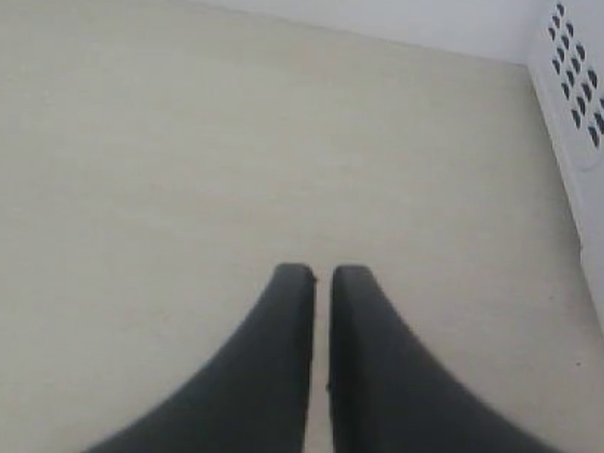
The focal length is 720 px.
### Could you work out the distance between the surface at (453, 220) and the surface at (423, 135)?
It comes to 100 millimeters.

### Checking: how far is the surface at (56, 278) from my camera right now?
About 374 millimeters from the camera.

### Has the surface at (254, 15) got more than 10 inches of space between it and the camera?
yes

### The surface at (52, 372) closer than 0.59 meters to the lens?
yes

